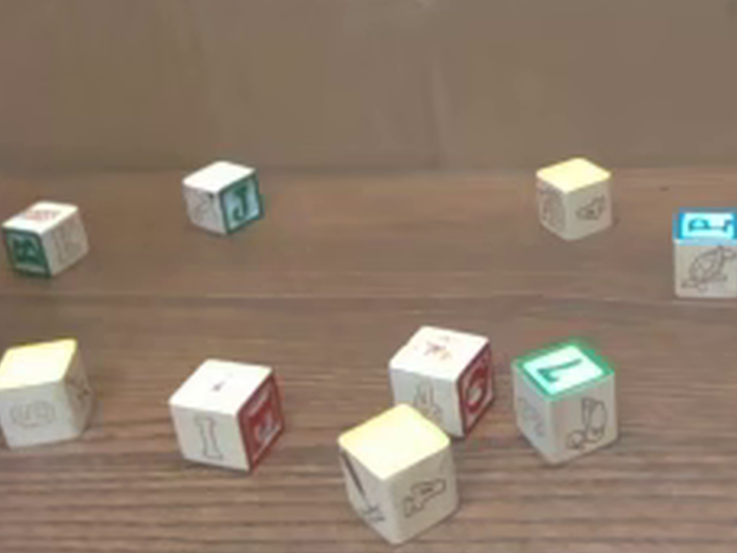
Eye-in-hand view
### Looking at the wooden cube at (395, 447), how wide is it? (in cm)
Approximately 4 cm

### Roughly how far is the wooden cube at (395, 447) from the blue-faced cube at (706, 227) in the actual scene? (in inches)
Approximately 8 in

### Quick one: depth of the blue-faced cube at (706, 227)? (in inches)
Approximately 19 in

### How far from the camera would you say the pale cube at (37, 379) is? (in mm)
Approximately 426 mm

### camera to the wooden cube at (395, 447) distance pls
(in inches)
Approximately 14 in

